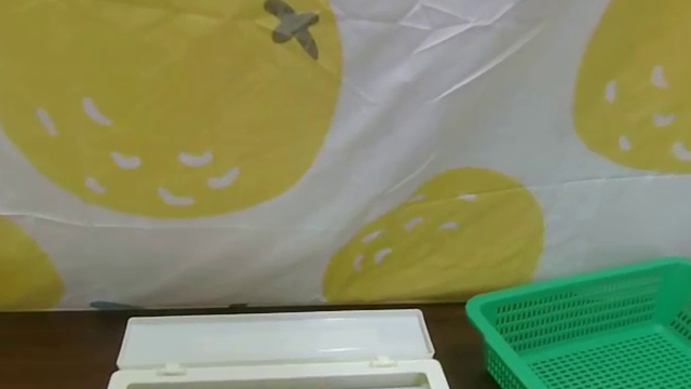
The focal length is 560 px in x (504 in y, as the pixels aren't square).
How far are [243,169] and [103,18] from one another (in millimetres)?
189

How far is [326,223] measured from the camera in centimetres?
64.2

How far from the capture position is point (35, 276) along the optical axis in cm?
65.2

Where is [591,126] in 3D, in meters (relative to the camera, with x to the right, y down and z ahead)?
(0.289, -0.086, 0.685)

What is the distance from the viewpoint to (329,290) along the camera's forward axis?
722mm

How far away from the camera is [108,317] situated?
0.736 metres

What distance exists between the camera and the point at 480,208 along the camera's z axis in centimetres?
71.6

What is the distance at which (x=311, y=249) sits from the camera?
66.7 centimetres

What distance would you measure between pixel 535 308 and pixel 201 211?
41.8 centimetres

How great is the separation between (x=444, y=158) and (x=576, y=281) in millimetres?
250

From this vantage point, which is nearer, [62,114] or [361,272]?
[62,114]

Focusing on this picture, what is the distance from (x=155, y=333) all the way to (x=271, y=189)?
0.695 ft

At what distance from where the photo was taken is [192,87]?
498 mm

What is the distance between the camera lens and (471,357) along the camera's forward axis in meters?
0.704

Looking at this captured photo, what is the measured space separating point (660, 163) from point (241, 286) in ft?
1.810

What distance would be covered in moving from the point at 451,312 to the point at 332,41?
1.582 ft

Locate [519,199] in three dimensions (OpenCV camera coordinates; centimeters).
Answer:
(22.1, 0.8, 72.4)

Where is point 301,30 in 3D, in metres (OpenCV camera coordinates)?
(-0.038, -0.152, 0.489)

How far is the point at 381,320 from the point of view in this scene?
61.3cm
